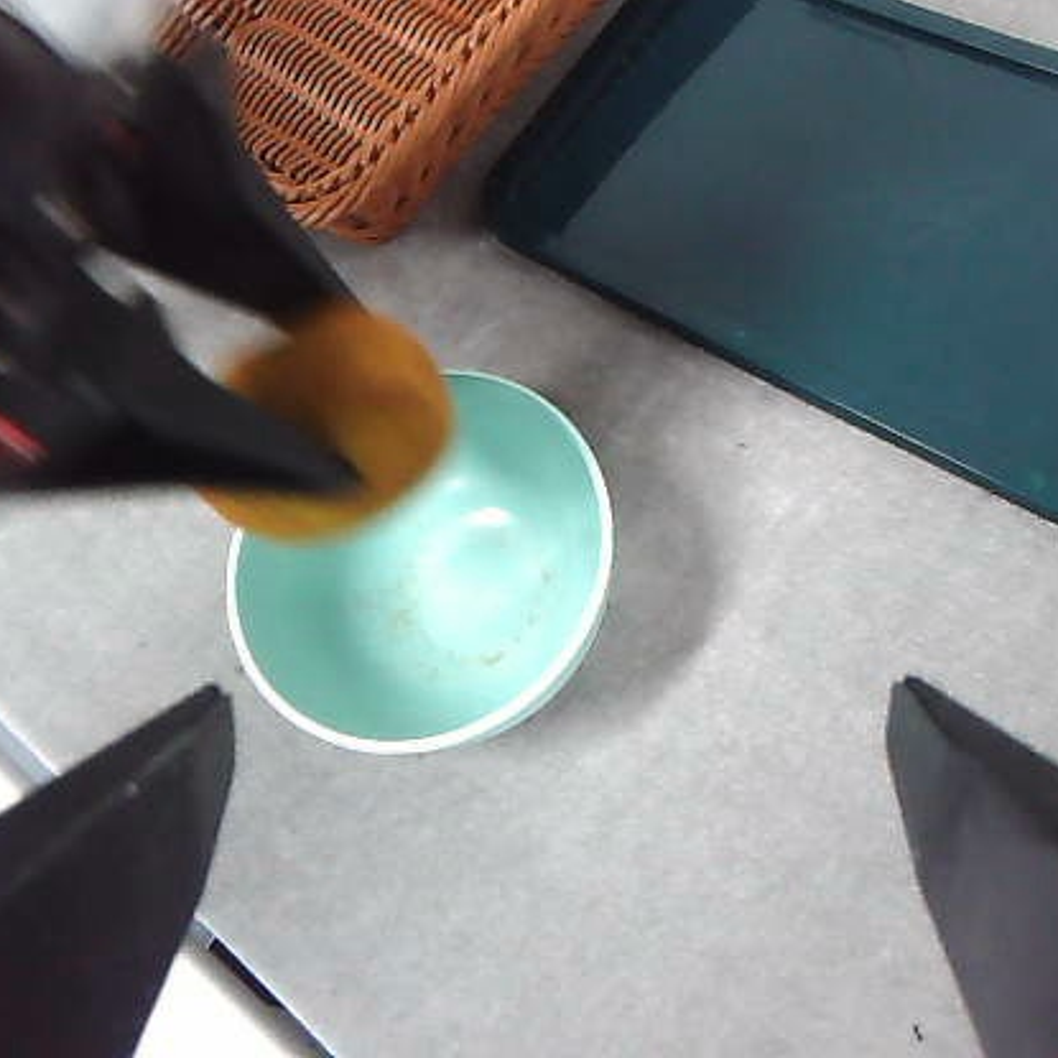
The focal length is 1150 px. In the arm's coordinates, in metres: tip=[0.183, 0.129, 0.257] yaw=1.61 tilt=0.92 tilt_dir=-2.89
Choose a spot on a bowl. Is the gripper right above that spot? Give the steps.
Bowl: at (427, 574)
Where the gripper would land: (782, 959)
Offset right in the picture ~ -0.110 m
Offset up in the picture ~ 0.123 m
Picture right, in the arm's axes = (cos(yaw), sin(yaw)) = (cos(1.61), sin(1.61)) = (-0.039, 0.999)
Picture up, in the arm's axes = (-sin(yaw), cos(yaw)) = (-0.999, -0.039)
Move = offset right * picture right + offset up * picture up = -0.110 * (-0.039, 0.999) + 0.123 * (-0.999, -0.039) = (-0.119, -0.115) m
New position = tip + move = (0.183, 0.129) + (-0.119, -0.115) = (0.064, 0.014) m
Distance to move = sqrt((-0.119)**2 + (-0.115)**2) = 0.165 m
Lined up (within 0.02 m)? 0.165 >= 0.02, so no
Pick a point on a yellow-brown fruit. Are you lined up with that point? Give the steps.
Yellow-brown fruit: at (337, 419)
Where the gripper would land: (782, 959)
Offset right in the picture ~ -0.080 m
Offset up in the picture ~ 0.102 m
Picture right, in the arm's axes = (cos(yaw), sin(yaw)) = (cos(1.61), sin(1.61)) = (-0.039, 0.999)
Picture up, in the arm's axes = (-sin(yaw), cos(yaw)) = (-0.999, -0.039)
Move = offset right * picture right + offset up * picture up = -0.080 * (-0.039, 0.999) + 0.102 * (-0.999, -0.039) = (-0.099, -0.084) m
New position = tip + move = (0.183, 0.129) + (-0.099, -0.084) = (0.084, 0.045) m
Distance to move = sqrt((-0.099)**2 + (-0.084)**2) = 0.130 m
Lined up (within 0.02 m)? 0.130 >= 0.02, so no
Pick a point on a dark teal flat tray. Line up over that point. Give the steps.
Dark teal flat tray: at (908, 215)
Where the gripper would land: (782, 959)
Offset right in the picture ~ 0.068 m
Offset up in the picture ~ 0.242 m
Picture right, in the arm's axes = (cos(yaw), sin(yaw)) = (cos(1.61), sin(1.61)) = (-0.039, 0.999)
Picture up, in the arm's axes = (-sin(yaw), cos(yaw)) = (-0.999, -0.039)
Move = offset right * picture right + offset up * picture up = 0.068 * (-0.039, 0.999) + 0.242 * (-0.999, -0.039) = (-0.244, 0.058) m
New position = tip + move = (0.183, 0.129) + (-0.244, 0.058) = (-0.061, 0.187) m
Distance to move = sqrt((-0.244)**2 + 0.058**2) = 0.251 m
Lined up already (within 0.02 m)? 0.251 >= 0.02, so no
